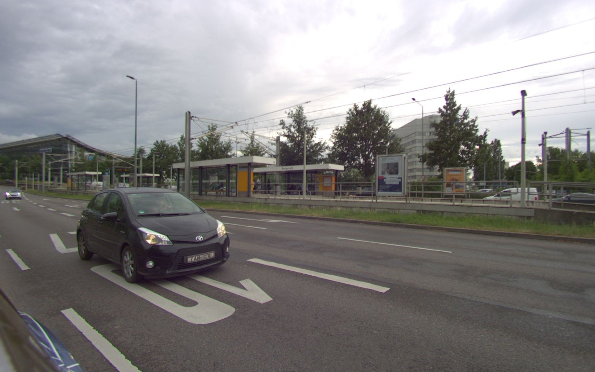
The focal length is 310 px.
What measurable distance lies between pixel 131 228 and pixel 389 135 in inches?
1534

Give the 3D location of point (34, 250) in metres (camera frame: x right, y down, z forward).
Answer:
(-6.49, 1.59, 7.76)

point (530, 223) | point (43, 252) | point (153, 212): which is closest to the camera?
point (153, 212)

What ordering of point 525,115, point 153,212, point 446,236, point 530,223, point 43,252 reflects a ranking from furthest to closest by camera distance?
point 525,115
point 530,223
point 446,236
point 43,252
point 153,212

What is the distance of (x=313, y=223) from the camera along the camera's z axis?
12308 millimetres

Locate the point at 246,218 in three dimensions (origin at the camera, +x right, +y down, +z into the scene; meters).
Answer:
(-2.22, 1.56, 14.71)

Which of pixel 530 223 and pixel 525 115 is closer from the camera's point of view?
pixel 530 223

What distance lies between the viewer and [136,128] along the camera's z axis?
29.0 metres

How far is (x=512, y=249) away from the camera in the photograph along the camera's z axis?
7.17m

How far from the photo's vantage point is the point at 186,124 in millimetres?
24511

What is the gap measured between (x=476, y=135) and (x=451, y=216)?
87.6ft

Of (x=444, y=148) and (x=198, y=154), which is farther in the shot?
(x=198, y=154)

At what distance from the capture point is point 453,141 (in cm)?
3429

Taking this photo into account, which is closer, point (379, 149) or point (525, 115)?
point (525, 115)

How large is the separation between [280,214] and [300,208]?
2.45 m

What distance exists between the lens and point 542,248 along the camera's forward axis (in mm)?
7197

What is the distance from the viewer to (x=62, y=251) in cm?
760

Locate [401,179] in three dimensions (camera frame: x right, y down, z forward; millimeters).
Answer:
(4823, -243, 13766)

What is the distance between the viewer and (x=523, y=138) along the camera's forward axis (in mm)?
10864

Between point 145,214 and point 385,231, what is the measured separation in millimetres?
7355

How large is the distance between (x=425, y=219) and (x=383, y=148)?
94.2ft

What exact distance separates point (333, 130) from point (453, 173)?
69.8 ft

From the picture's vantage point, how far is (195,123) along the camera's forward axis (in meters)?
25.5
